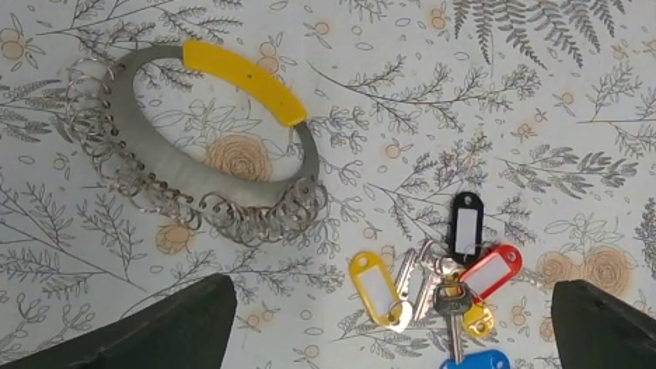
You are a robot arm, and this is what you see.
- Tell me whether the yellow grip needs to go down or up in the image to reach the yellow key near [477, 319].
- down
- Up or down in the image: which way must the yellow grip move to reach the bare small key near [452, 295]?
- down
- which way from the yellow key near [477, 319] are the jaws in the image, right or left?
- left
